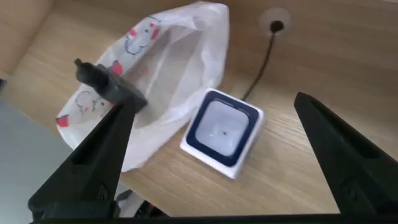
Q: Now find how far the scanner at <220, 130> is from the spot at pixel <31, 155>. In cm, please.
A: I get 166.1 cm.
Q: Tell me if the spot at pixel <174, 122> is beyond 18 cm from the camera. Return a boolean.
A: True
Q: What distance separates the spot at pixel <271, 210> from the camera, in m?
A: Roughly 0.302 m.
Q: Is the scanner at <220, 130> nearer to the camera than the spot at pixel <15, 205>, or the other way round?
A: That's the scanner at <220, 130>.
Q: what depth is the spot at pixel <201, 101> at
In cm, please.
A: It's about 30.5 cm away.
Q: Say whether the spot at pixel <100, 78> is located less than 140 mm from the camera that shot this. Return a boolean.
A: False
